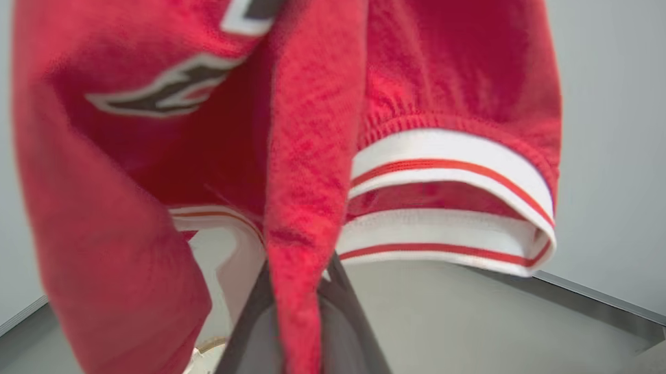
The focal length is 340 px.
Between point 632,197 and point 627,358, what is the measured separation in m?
0.29

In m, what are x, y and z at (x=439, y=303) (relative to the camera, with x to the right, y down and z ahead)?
(0.202, 0.222, 0.654)

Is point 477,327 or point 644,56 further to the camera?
point 477,327

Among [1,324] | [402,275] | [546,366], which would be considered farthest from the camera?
[402,275]

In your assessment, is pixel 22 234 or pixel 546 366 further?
pixel 546 366

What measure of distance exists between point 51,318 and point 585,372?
920 mm

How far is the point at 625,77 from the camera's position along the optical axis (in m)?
0.47

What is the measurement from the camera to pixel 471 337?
0.60 meters

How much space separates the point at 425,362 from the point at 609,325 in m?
0.37

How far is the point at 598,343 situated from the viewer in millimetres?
613

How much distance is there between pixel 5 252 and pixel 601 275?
3.067 feet

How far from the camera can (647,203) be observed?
0.52 meters

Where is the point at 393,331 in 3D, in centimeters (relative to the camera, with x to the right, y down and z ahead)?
(10.6, 25.4, 59.2)

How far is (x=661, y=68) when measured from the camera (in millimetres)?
446

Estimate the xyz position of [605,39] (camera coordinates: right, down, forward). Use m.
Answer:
(0.335, -0.182, 0.455)

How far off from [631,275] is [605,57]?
0.35m

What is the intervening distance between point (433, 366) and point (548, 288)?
32.7 cm

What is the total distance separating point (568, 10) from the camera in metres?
0.46

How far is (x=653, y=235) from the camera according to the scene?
21.05 inches

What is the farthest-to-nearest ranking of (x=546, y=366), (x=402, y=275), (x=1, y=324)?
(x=402, y=275) → (x=546, y=366) → (x=1, y=324)

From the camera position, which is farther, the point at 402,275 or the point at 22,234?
the point at 402,275

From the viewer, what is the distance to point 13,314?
440 mm

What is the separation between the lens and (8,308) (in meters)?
0.43
